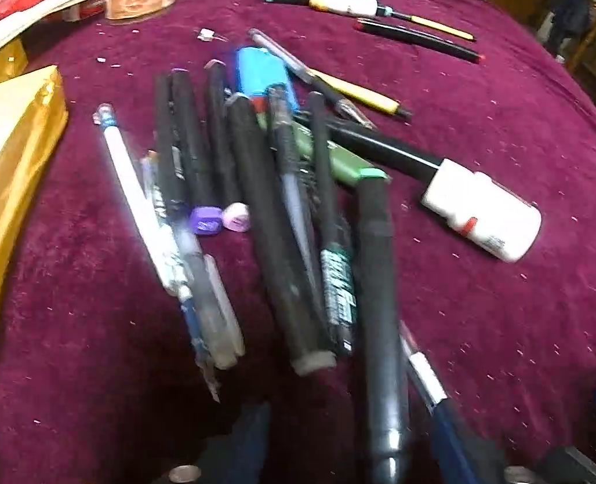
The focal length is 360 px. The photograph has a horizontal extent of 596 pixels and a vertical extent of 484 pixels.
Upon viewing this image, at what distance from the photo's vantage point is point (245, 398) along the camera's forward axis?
12.1cm

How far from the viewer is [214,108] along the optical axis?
191 mm

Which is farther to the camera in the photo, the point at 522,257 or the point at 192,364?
the point at 522,257

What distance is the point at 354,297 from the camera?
135 mm

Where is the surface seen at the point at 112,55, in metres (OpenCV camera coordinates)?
(-0.172, -0.177, 0.261)

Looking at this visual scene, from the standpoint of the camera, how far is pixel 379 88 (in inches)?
10.09

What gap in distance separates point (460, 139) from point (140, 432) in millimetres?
259

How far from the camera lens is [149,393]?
11.8 centimetres

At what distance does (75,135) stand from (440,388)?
0.834ft

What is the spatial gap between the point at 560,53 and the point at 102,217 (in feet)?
11.861

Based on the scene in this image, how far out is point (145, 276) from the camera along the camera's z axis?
0.478 feet

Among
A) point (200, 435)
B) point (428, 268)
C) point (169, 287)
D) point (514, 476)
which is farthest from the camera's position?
point (428, 268)

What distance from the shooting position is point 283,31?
302mm

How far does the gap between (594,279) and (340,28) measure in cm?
32.5

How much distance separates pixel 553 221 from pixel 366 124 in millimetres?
145

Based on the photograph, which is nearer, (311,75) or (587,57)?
(311,75)

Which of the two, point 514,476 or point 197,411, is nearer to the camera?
point 514,476

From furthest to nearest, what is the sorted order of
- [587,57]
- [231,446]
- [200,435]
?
[587,57], [200,435], [231,446]

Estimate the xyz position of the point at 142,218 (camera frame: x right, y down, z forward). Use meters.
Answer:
(-0.073, -0.013, 0.156)

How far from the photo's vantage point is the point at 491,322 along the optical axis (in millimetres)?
151

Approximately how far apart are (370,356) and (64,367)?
125 millimetres

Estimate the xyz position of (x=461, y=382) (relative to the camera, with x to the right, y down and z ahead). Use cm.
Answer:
(7.0, 5.9, 13.2)

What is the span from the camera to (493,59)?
1.193ft
